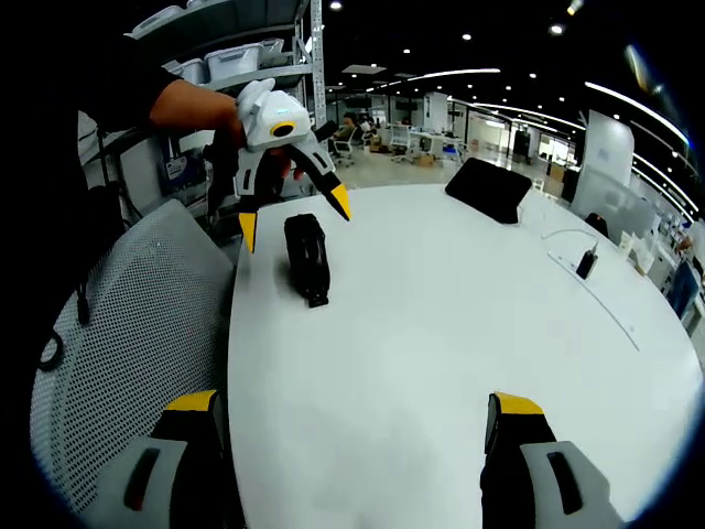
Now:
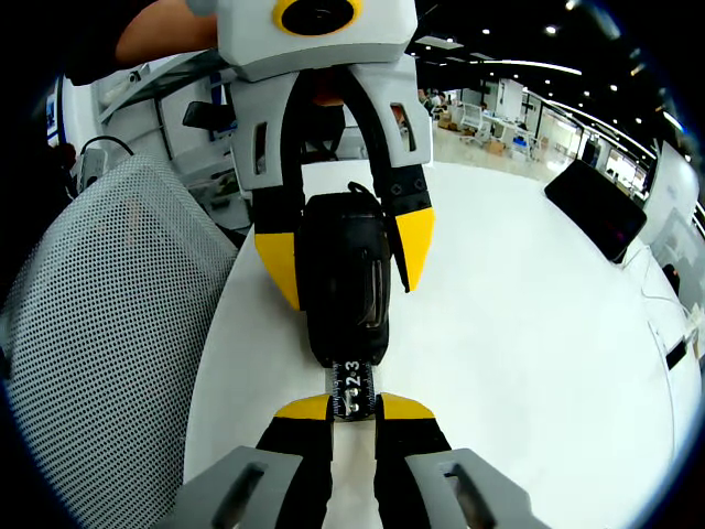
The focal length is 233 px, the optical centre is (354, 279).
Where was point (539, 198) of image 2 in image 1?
[440, 196]
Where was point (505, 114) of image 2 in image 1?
[432, 126]
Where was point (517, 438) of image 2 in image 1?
[419, 314]
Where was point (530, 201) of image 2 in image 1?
[433, 199]
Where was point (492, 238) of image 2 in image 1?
[394, 227]
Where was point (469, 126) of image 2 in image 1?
[399, 145]
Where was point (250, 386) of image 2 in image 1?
[264, 316]
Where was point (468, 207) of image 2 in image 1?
[379, 213]
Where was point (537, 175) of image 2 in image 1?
hidden
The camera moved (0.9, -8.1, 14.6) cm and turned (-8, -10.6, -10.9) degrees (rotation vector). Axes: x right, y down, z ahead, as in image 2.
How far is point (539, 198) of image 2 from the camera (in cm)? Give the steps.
In image 1: (440, 196)
Lens distortion: too large to triangulate
Depth: about 33.8 cm
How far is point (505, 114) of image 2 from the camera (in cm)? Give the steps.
In image 1: (432, 126)
Lens distortion: too large to triangulate
Depth: about 284.0 cm
